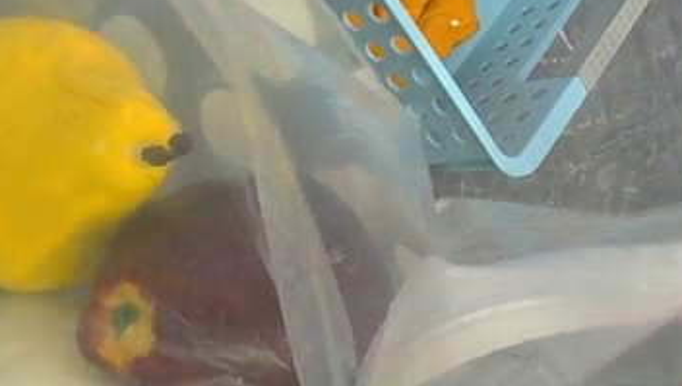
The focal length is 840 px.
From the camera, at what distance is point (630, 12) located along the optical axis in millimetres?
387

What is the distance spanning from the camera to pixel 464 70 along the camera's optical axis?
424 millimetres

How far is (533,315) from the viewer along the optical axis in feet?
0.357

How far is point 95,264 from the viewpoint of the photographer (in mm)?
215

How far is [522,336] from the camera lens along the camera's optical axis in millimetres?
106

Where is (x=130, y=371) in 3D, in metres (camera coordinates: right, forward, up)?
(-0.049, 0.194, -0.042)

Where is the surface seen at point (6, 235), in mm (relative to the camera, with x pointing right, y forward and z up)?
(-85, 215, -11)

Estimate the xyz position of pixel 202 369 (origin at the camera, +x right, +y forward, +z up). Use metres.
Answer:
(-0.029, 0.176, -0.038)

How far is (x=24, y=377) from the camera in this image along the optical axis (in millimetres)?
217

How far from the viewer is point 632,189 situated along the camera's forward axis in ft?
1.723

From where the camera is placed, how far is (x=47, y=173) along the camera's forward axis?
0.210 metres

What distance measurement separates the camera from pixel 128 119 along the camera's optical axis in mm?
207

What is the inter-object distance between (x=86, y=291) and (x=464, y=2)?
249mm
